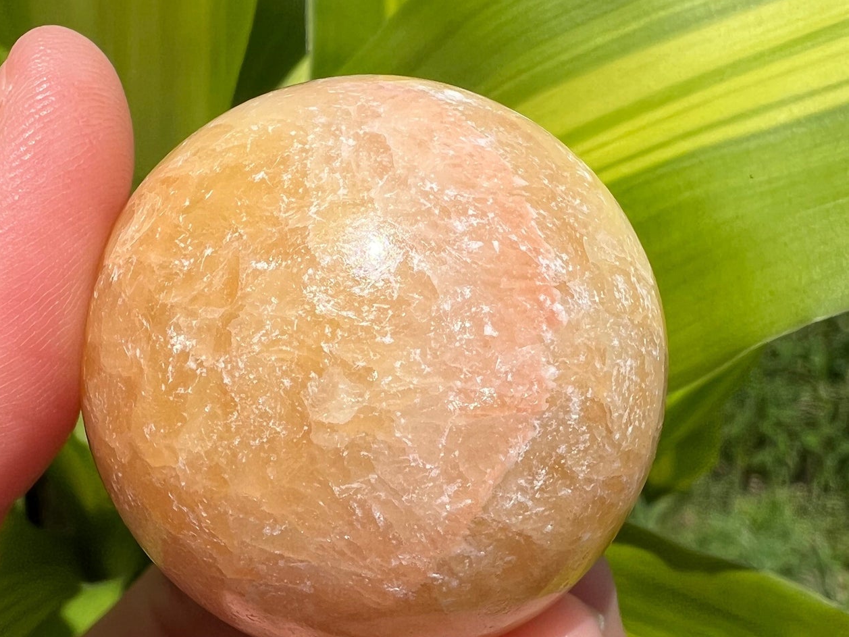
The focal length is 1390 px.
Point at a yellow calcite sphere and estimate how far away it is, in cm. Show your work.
Location: (372, 365)
Endpoints: (200, 132), (544, 604)
Span in pixels = sqrt((544 - 200)**2 + (604 - 132)**2) = 584 px
Actual span ~ 5.2 cm
Distance from the camera = focal length * actual span / span in pixels = 1390 * 5.2 / 584 = 12.4 cm
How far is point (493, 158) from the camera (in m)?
0.128
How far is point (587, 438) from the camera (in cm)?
12.4
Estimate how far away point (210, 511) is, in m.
0.124
